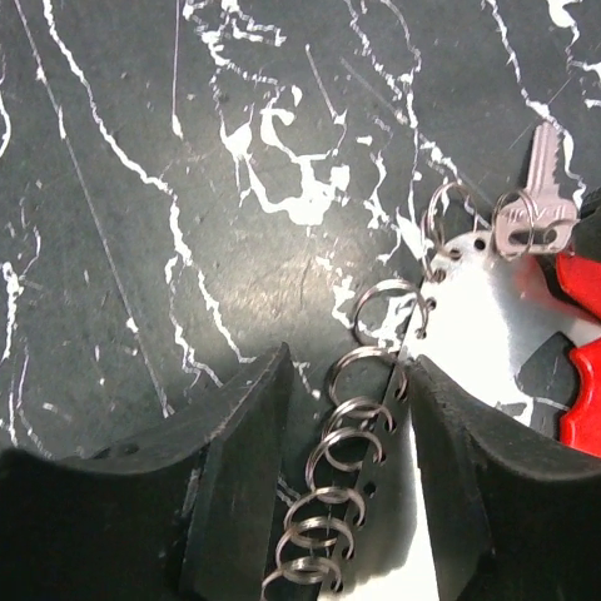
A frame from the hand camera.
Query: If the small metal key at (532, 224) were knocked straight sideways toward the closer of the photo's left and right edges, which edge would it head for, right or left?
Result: right
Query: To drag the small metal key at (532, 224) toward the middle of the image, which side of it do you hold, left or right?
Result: left
